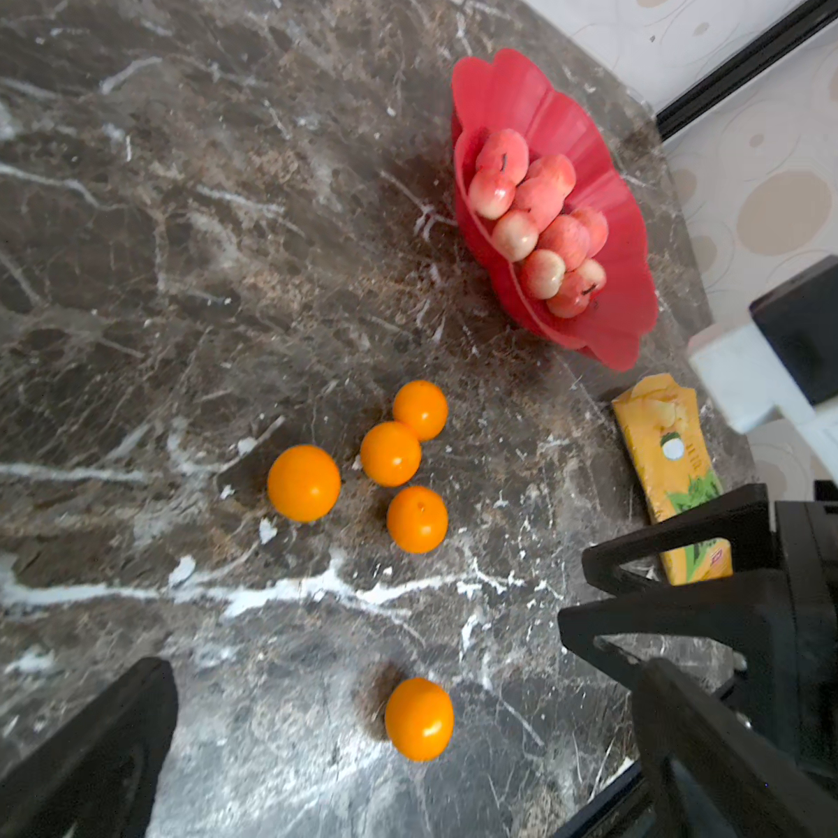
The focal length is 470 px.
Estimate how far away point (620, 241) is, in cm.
44.4
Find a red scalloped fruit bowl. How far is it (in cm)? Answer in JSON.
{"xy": [503, 94], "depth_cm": 38.4}
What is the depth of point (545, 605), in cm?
32.4
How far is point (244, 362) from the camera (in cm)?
23.6
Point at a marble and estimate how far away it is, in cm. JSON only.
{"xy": [103, 257], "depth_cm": 20.9}
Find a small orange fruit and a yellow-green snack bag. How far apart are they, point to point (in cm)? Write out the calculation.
Small orange fruit: at (420, 714), depth ≈ 21.9 cm
Yellow-green snack bag: at (657, 408), depth ≈ 44.7 cm
Offset in the image plane ≈ 27.2 cm
Depth offset = 44.7 - 21.9 = 22.8 cm
Total distance = sqrt(offset in the image plane^2 + depth offset^2) = sqrt(27.2^2 + 22.8^2) = 35.5 cm
